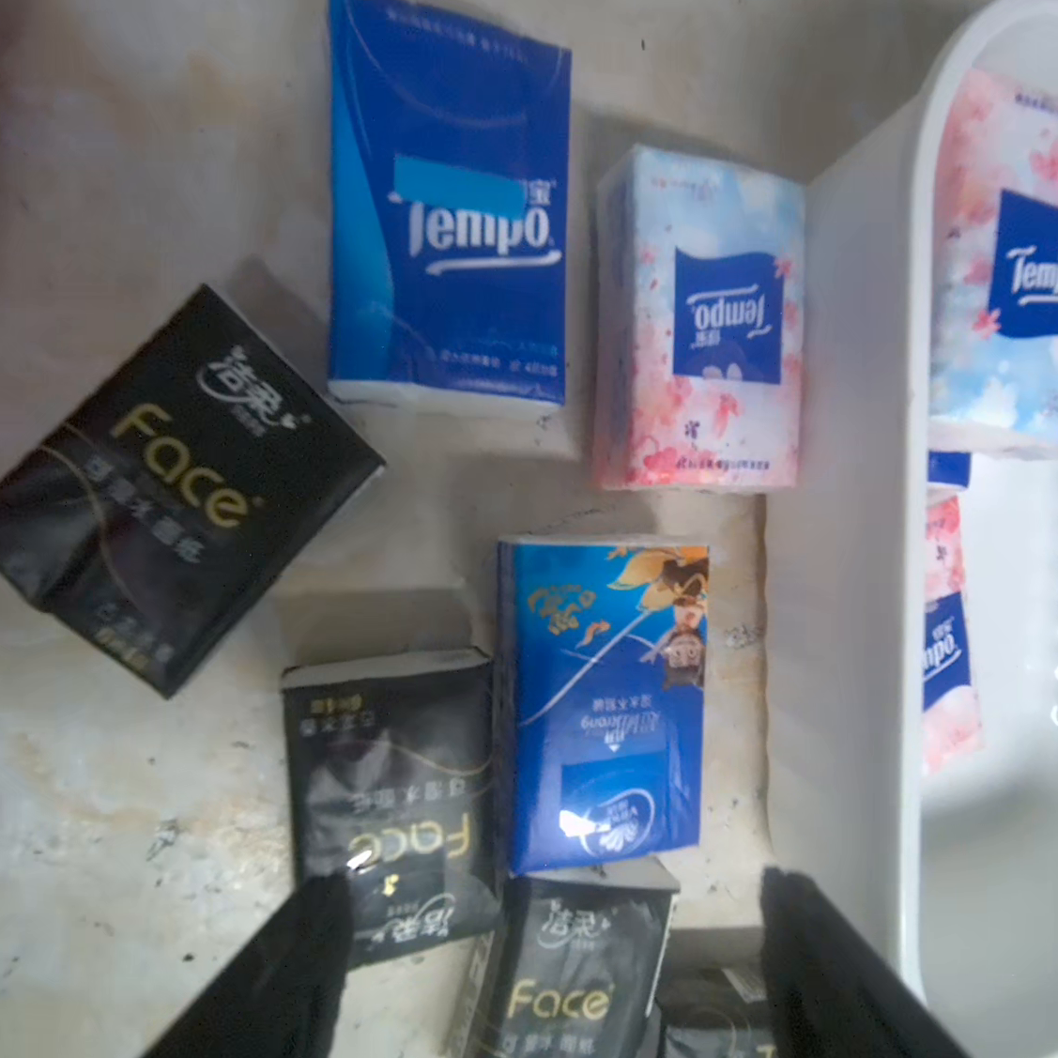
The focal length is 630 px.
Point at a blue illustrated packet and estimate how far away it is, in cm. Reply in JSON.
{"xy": [605, 605], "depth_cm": 14.8}
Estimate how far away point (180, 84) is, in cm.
13.7
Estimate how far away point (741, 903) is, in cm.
20.3
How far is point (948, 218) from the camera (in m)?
0.135
